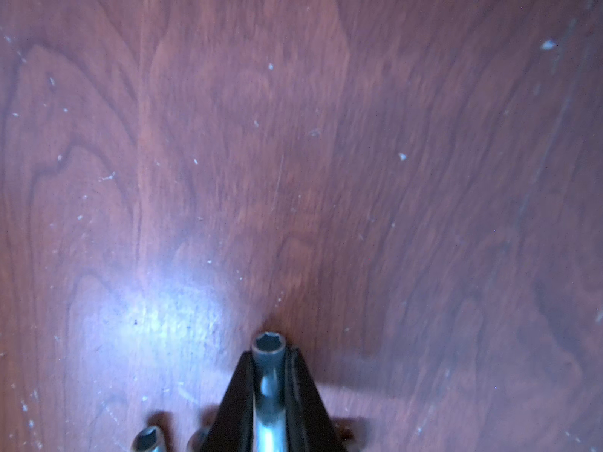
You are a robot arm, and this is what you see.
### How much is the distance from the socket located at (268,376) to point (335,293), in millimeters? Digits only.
34

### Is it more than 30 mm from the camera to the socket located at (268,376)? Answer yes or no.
yes

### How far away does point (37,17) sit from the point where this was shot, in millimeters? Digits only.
71

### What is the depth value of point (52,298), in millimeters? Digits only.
89

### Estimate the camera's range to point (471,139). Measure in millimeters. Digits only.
82

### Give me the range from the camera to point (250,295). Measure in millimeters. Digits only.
90

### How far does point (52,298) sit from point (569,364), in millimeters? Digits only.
189

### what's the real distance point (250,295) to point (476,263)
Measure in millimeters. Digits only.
77

